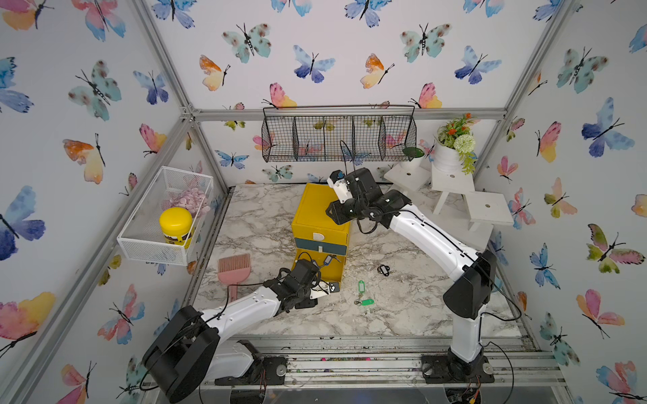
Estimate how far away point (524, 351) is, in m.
0.810
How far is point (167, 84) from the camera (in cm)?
84.7
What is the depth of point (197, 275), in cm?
100.2
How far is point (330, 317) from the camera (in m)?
0.859
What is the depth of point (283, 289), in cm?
65.0
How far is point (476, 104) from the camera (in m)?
0.934
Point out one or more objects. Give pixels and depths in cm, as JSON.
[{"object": "black key ring bunch", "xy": [383, 269], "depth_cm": 96.3}, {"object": "green tag key bunch", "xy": [362, 284], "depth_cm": 92.8}, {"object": "small white pot green plant", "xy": [413, 155], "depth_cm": 105.7}, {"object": "white pot with flowers", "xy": [455, 150], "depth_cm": 86.3}, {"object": "yellow lidded jar", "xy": [176, 223], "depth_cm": 64.6}, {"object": "white tiered step shelf", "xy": [472, 215], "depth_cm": 92.9}]
